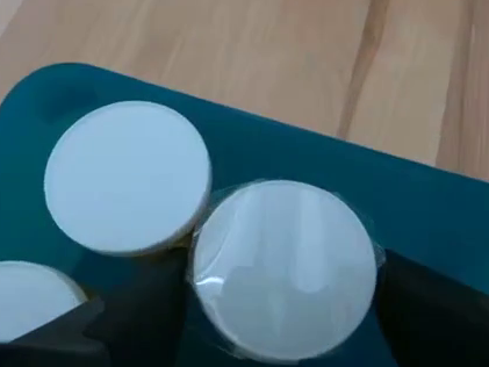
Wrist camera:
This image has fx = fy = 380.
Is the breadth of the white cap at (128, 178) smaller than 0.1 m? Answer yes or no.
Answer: Yes.
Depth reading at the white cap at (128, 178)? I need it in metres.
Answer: The depth is 0.101 m.
